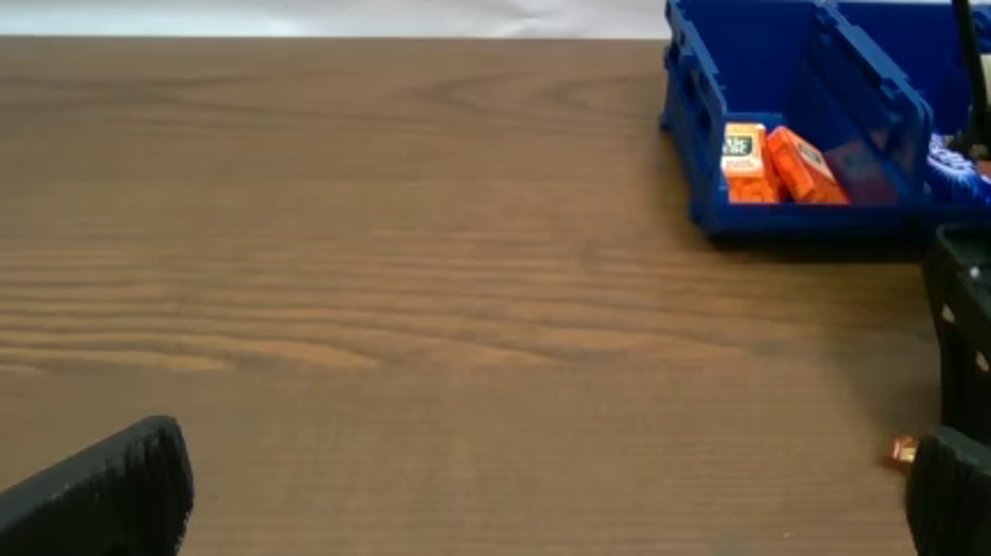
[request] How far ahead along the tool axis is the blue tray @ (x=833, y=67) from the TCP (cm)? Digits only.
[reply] 35.9
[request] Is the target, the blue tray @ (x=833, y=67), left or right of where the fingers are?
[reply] right
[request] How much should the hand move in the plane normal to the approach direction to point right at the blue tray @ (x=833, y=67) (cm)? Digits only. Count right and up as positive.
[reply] 15.1, -5.3
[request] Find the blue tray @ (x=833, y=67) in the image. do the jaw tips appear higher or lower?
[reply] lower
